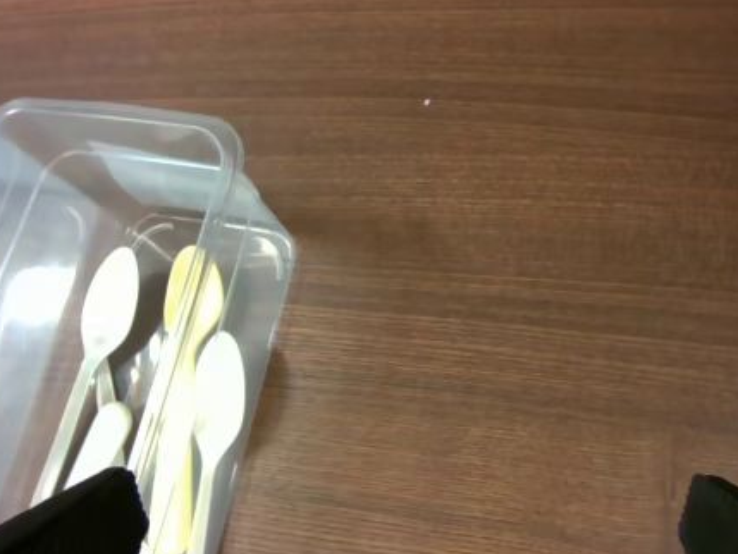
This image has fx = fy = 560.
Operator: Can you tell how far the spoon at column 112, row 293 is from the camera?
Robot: Approximately 305 mm
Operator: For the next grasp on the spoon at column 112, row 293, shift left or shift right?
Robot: Left
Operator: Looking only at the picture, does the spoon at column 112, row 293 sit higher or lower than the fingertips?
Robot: Higher
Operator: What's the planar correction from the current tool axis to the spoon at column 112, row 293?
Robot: 165 mm left, 55 mm down
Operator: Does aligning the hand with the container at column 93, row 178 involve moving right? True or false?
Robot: False
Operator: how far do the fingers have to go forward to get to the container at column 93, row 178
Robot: Approximately 223 mm
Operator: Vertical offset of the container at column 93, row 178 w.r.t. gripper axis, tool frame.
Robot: 4 mm up
